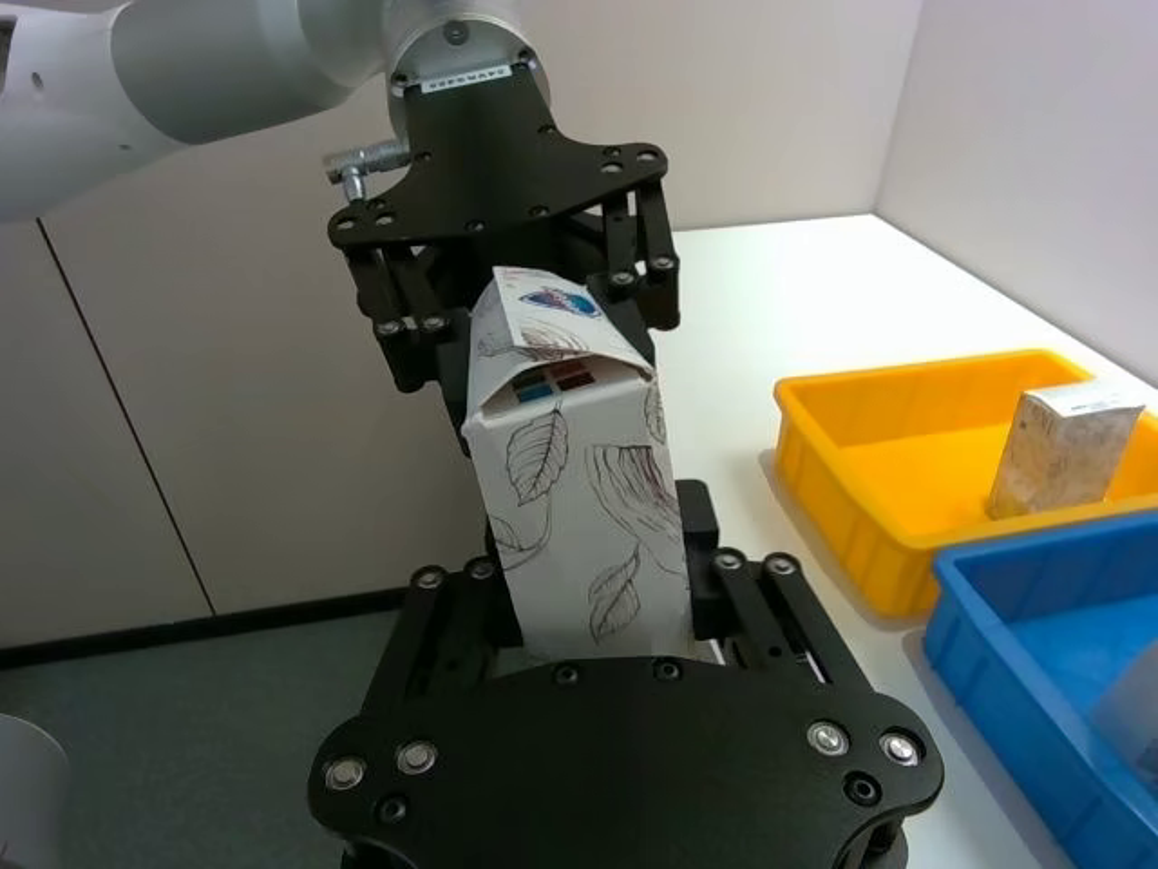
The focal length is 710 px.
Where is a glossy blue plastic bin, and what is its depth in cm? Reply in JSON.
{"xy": [1043, 616], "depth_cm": 44.7}
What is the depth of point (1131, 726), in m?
0.327
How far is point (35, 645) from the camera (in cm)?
125.0
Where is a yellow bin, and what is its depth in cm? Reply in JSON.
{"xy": [891, 451], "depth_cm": 58.6}
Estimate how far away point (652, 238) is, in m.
0.183
